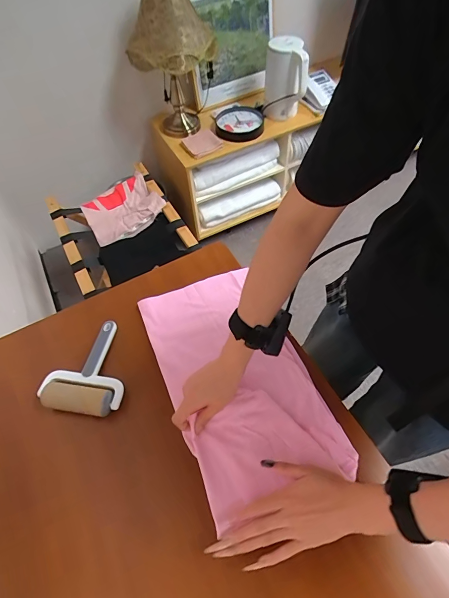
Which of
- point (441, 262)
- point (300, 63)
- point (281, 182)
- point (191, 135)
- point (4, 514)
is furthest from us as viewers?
point (281, 182)

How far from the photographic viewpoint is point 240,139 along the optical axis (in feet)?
4.686

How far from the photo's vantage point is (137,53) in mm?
1179

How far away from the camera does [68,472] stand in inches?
25.82

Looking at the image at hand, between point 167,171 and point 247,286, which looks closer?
point 247,286

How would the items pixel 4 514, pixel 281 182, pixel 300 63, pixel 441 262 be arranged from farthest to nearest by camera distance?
pixel 281 182, pixel 300 63, pixel 4 514, pixel 441 262

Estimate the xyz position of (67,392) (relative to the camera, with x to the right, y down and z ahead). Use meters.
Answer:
(-0.256, 0.153, 0.568)

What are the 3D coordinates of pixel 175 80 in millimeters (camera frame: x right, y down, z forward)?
(-187, -841, 1340)

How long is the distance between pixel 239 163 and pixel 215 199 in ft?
0.621

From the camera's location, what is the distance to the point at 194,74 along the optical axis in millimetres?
1390

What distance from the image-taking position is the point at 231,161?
150.2cm

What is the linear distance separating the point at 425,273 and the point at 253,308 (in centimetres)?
21.9

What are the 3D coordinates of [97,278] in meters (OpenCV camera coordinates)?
(-0.617, -0.099, 1.688)

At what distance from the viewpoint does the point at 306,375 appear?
57.2cm

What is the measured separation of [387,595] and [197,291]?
0.589 m

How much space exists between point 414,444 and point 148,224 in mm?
990

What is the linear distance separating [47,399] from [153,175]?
41.45 inches

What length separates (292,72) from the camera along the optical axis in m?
1.331

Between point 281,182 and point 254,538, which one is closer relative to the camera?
point 254,538

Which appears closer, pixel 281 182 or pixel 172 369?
pixel 172 369

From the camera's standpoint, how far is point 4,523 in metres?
0.587

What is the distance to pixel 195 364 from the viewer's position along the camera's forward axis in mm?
627

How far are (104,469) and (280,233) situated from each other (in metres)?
0.573
